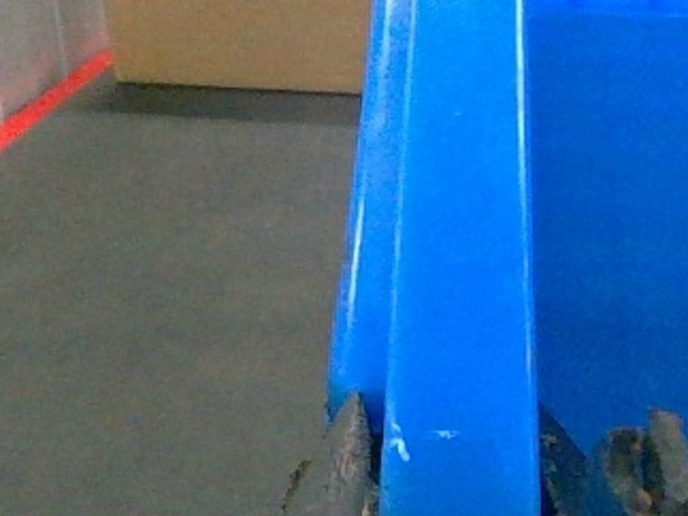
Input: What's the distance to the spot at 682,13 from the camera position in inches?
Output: The spot at 682,13 appears at a camera distance of 12.0 in.
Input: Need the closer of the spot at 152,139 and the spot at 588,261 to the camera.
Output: The nearer to the camera, of the spot at 152,139 and the spot at 588,261, is the spot at 588,261.
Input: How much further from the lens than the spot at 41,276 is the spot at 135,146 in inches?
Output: The depth of the spot at 135,146 exceeds that of the spot at 41,276 by 10.1 in.
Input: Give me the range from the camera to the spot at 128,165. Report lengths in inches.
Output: The distance from the camera to the spot at 128,165 is 38.2 in.
